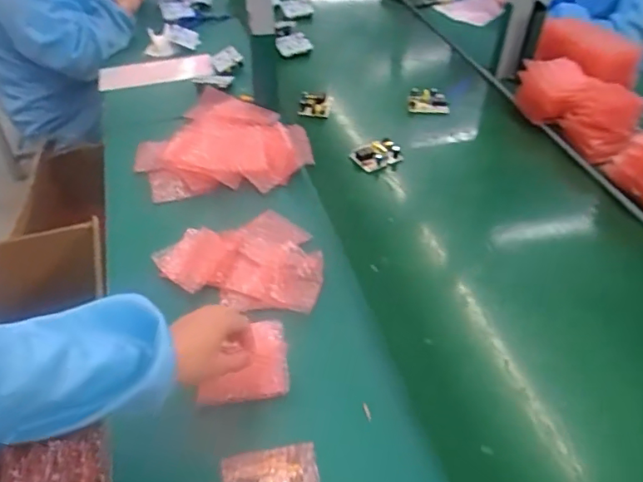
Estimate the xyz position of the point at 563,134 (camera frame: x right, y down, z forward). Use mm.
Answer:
(461, -204, 1039)

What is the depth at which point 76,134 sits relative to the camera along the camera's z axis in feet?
4.379

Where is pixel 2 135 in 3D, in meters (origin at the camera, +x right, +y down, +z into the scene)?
(-1.161, -0.383, 1.984)

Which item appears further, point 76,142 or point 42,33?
point 76,142

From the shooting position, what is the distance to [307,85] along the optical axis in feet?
4.556

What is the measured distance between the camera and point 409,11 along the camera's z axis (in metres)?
1.558

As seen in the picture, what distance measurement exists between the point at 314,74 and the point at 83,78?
54.3 cm

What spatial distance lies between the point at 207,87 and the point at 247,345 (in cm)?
68.0

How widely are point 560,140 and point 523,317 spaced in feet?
1.292

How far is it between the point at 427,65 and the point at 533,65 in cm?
35.3

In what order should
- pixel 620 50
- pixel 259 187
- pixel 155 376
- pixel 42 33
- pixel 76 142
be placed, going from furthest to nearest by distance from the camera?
1. pixel 76 142
2. pixel 42 33
3. pixel 620 50
4. pixel 259 187
5. pixel 155 376

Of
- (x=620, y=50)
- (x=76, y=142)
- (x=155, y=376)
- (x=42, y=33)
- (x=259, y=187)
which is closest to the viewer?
(x=155, y=376)

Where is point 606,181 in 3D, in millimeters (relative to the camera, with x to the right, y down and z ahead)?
(504, -105, 963)

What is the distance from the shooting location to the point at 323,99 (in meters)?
1.114

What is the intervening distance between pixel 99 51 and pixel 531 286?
1127 mm

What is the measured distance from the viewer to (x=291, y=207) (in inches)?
35.12

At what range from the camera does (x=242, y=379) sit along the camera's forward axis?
2.134ft

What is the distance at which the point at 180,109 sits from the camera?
3.701 ft

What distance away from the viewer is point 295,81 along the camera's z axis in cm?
138.9

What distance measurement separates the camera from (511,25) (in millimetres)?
1094

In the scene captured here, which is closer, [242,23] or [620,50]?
[620,50]

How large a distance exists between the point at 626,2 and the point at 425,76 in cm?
47.4

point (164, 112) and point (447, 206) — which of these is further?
point (447, 206)
